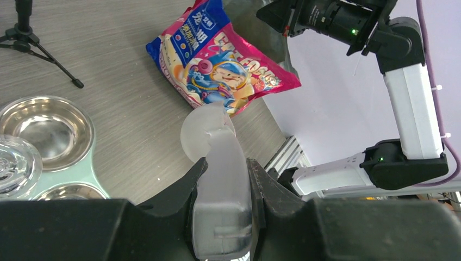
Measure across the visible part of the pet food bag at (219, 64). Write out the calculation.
Physical size ≈ 23.2 cm
Endpoints: (178, 19), (252, 100)
Size in pixels = √((252 - 178)² + (100 - 19)²) = 110 px
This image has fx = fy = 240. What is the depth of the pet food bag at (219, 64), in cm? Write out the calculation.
Depth = focal length · physical size / size in pixels = 240 · 23.2 / 110 = 50.6 cm
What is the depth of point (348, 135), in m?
0.83
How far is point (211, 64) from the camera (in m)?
0.48
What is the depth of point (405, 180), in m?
0.45
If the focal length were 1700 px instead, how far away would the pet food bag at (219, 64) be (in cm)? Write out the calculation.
Depth = focal length · physical size / size in pixels = 1700 · 23.2 / 110 = 358.5 cm
